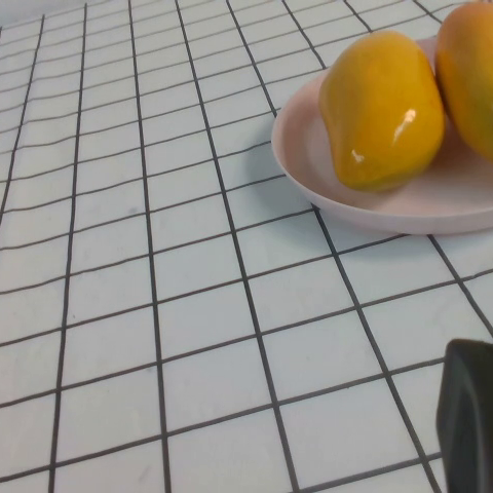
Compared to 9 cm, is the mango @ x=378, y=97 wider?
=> No.
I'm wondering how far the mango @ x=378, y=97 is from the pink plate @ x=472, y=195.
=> 7.2 cm.
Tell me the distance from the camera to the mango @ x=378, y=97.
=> 31.7 cm.
